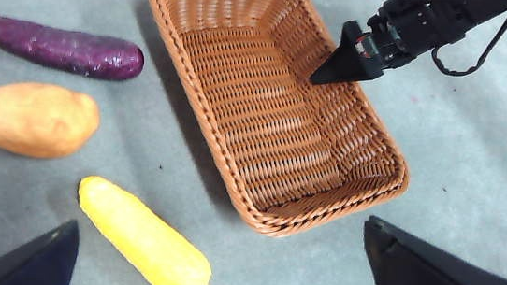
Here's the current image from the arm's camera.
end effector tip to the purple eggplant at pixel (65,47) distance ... 0.32 m
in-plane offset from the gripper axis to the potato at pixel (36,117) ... 0.14 m left, 0.02 m down
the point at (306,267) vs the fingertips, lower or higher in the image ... lower
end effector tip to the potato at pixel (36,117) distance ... 0.25 m
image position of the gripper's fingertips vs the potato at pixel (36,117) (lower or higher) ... lower
